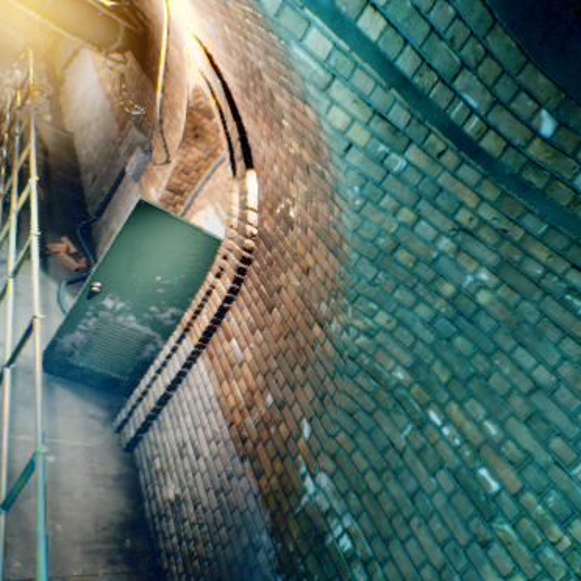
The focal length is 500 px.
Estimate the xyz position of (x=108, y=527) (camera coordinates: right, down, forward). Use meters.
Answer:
(-1.48, 1.94, 4.29)

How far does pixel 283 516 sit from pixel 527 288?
82.9 inches

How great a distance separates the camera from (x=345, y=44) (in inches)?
78.8

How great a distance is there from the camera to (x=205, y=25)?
3.70 metres

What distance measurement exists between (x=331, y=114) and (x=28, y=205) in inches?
275

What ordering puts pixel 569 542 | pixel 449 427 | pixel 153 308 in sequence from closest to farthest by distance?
1. pixel 569 542
2. pixel 449 427
3. pixel 153 308

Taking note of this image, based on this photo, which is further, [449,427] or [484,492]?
[449,427]

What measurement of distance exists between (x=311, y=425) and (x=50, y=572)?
7.22ft

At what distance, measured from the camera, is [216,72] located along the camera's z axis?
4009mm

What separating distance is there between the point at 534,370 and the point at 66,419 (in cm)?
425

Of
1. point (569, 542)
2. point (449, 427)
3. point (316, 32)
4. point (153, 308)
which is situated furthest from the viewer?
point (153, 308)

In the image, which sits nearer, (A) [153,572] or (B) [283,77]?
(B) [283,77]

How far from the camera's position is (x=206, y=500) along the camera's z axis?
3.99 meters

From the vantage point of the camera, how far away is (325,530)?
3.03 meters

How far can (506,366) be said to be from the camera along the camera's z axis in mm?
2508

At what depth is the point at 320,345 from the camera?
3278 millimetres

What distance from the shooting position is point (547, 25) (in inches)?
89.2

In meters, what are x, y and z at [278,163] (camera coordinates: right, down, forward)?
(-0.07, -0.89, 3.46)

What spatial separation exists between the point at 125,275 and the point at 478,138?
3.54 m

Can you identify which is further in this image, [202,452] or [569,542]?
[202,452]

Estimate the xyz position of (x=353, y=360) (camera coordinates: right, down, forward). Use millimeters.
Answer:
(388, 412, 2994)

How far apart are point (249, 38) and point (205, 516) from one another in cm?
336

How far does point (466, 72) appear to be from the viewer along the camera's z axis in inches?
90.8
